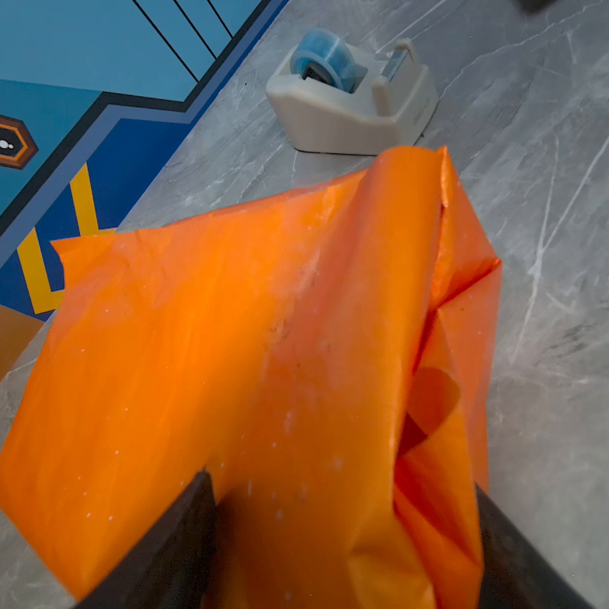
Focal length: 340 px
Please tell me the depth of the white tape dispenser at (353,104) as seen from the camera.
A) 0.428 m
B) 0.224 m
B
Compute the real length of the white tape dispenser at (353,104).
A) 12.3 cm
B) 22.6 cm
A
